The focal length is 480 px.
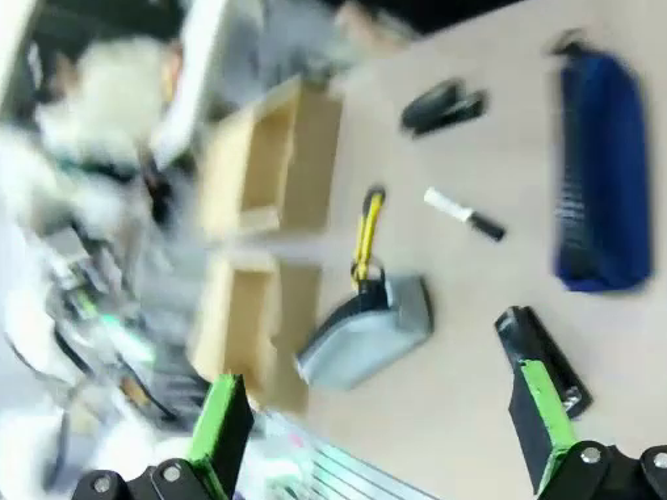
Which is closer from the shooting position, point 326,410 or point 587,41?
point 587,41

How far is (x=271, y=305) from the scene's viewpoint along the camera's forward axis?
29.46 inches

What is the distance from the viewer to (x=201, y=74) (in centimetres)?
195.1

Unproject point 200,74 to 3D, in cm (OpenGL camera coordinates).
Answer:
(-58.9, 77.2, -195.1)

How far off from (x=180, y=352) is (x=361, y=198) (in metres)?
2.04

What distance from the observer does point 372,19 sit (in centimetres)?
69.7

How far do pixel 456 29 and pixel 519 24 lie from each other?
11.6cm

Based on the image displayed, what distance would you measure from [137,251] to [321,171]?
6.596 feet

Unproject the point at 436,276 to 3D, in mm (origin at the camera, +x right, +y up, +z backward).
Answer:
(123, -31, -563)

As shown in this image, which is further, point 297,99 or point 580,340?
point 297,99

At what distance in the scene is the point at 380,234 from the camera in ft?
2.19

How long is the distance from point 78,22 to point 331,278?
412.4 cm

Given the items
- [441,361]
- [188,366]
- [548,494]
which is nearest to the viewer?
[548,494]

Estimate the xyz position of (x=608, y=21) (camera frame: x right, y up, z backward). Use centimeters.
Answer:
(28.6, 24.2, -40.3)

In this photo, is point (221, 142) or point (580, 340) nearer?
point (580, 340)

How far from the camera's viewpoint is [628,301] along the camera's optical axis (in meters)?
0.36

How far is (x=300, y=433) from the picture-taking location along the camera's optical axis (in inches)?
39.63

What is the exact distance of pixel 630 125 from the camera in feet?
1.16

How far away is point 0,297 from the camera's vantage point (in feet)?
15.65

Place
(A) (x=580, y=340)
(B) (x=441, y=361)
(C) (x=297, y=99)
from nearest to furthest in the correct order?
(A) (x=580, y=340)
(B) (x=441, y=361)
(C) (x=297, y=99)

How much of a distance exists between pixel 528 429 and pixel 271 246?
0.86 meters

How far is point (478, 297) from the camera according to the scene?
0.50m

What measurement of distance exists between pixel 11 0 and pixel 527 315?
15.427ft
